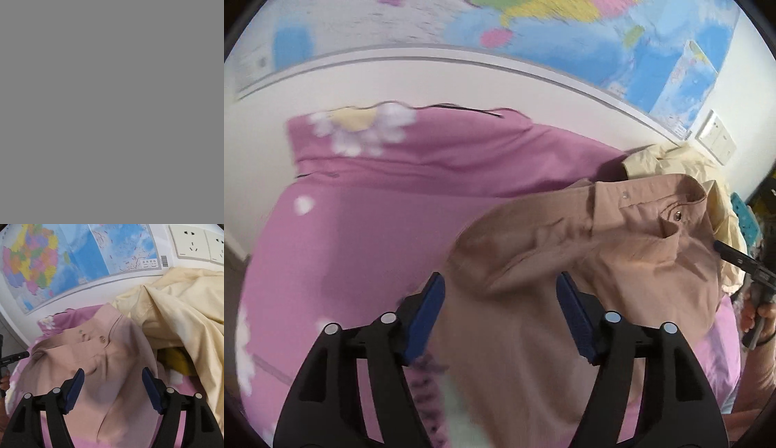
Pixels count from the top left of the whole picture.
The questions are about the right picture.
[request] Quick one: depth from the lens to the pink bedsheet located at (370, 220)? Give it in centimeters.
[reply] 19.4
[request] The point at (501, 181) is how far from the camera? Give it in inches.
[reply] 12.6
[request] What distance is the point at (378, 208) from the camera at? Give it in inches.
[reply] 8.2
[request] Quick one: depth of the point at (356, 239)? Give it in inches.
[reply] 7.0
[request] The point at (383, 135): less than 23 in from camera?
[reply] Yes
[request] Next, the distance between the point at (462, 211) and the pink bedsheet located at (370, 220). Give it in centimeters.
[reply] 10.4
